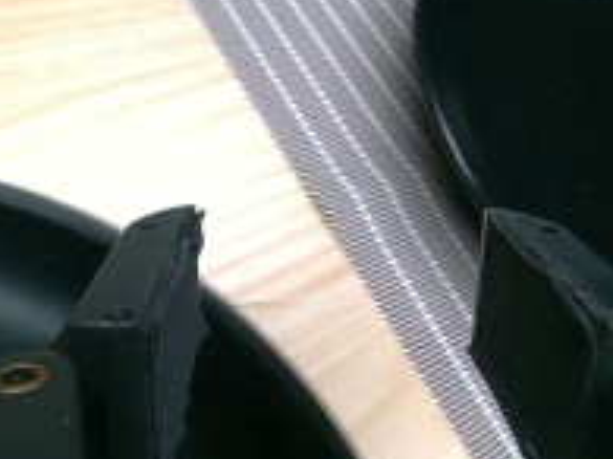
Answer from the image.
What depth does the camera see the spot at pixel (x=391, y=441) at?
Answer: Around 177 mm
What's the distance to the spot at pixel (x=441, y=199) from the camera position?
Answer: Around 223 mm
I want to know how far the spot at pixel (x=161, y=14) is from the camera.
Answer: Around 224 mm
what's the real distance the spot at pixel (x=510, y=309) to the spot at pixel (x=441, y=199)
Answer: Around 130 mm
Given the spot at pixel (x=290, y=77) and the spot at pixel (x=1, y=237), return the one closer to the camera.
Answer: The spot at pixel (x=1, y=237)
Is it the spot at pixel (x=510, y=309) or the spot at pixel (x=262, y=149) that's farther from the camera?
Answer: The spot at pixel (x=262, y=149)
How far is the spot at pixel (x=262, y=149) located from the spot at pixel (x=1, y=237)?
Answer: Around 91 mm
I want to know how far the spot at pixel (x=161, y=14) is from the spot at pixel (x=391, y=441).
Answer: Around 152 mm
